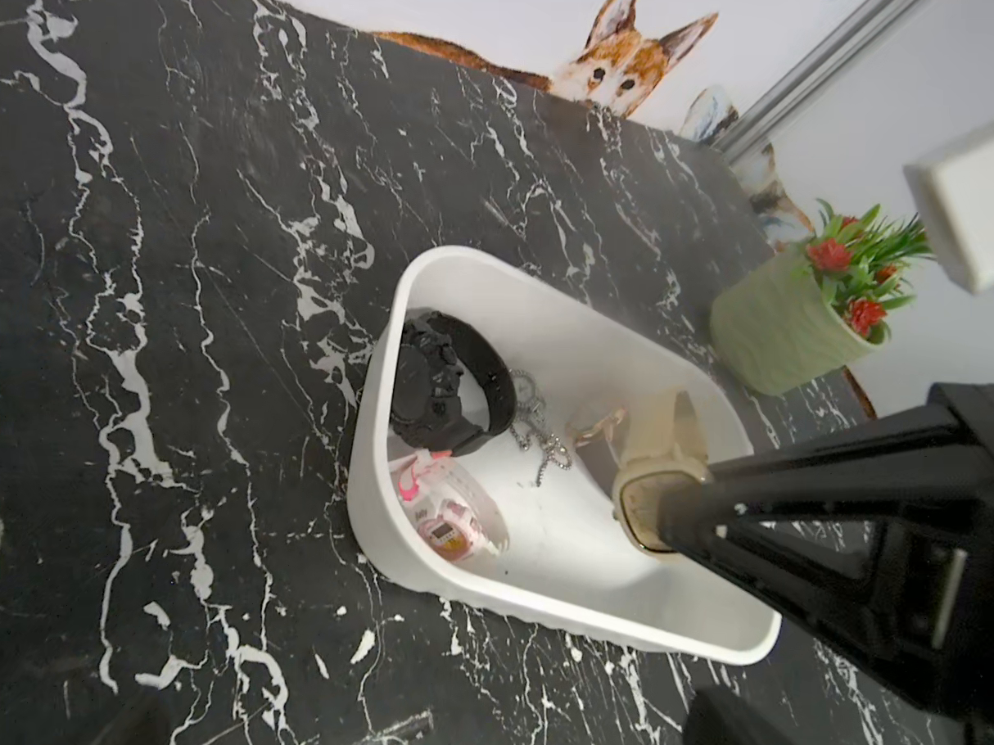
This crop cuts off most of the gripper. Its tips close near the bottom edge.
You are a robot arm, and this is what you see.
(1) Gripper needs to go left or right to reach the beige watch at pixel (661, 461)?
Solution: right
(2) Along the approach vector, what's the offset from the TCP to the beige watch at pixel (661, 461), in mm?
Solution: 93
